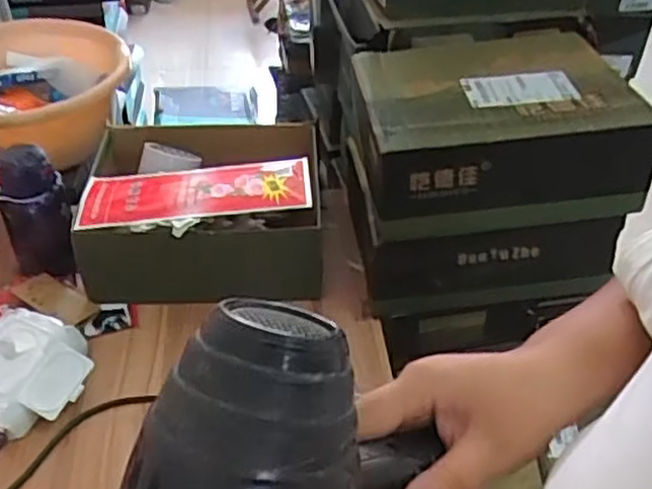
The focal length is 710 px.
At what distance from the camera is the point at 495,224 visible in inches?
34.07

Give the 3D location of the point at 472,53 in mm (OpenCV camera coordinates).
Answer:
(202, -264, 978)

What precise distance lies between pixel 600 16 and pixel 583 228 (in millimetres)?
614

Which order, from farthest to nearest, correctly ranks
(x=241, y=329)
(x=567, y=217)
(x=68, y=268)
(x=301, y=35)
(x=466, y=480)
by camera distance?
1. (x=301, y=35)
2. (x=68, y=268)
3. (x=567, y=217)
4. (x=466, y=480)
5. (x=241, y=329)

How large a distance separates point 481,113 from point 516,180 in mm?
89

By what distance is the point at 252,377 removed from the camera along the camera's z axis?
0.24m

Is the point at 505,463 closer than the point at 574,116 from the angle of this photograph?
Yes

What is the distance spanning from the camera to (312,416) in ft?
0.80

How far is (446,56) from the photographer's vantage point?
38.97 inches

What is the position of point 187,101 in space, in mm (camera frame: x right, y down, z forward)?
(-412, -426, 2091)

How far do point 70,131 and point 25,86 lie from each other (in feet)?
0.60

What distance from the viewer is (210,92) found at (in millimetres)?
2111

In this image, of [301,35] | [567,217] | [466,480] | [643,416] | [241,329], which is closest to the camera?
[241,329]

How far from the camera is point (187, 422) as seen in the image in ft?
0.79

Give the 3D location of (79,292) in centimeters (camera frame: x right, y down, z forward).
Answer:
(-33.9, 6.5, 96.1)

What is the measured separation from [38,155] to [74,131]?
364mm

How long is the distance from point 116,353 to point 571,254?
59.3cm

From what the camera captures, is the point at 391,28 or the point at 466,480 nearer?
the point at 466,480

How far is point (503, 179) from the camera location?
82.3 centimetres

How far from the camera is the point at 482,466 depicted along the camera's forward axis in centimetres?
31.6

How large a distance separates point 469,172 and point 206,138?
1.470ft

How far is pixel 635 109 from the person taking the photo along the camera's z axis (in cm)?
81.7
